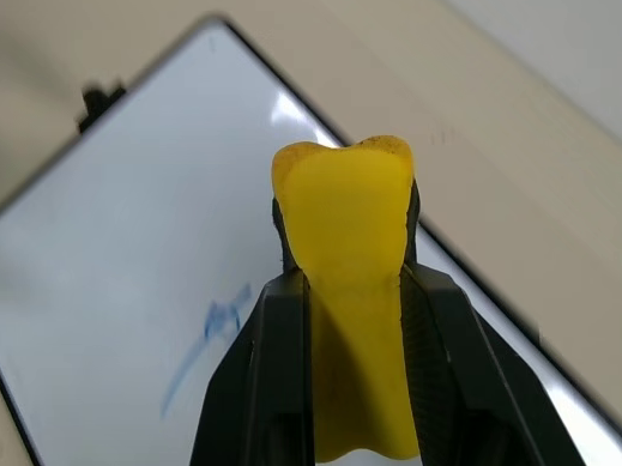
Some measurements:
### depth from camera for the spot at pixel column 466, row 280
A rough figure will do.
20 centimetres.

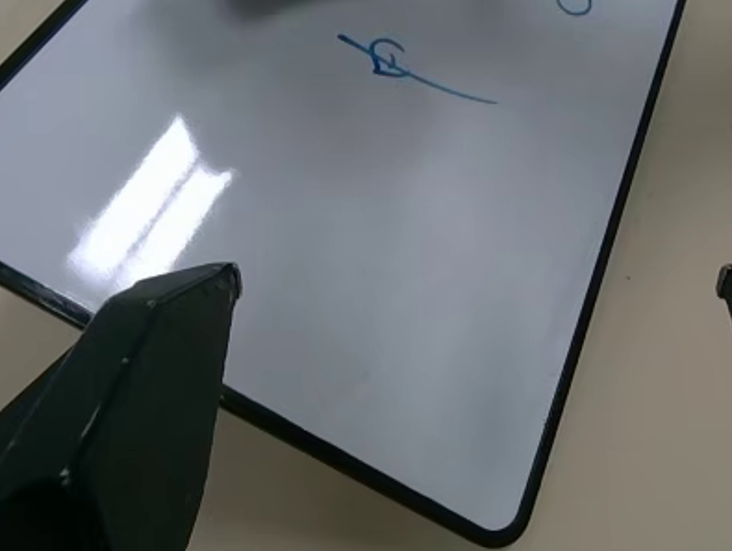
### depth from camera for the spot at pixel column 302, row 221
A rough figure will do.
23 centimetres.

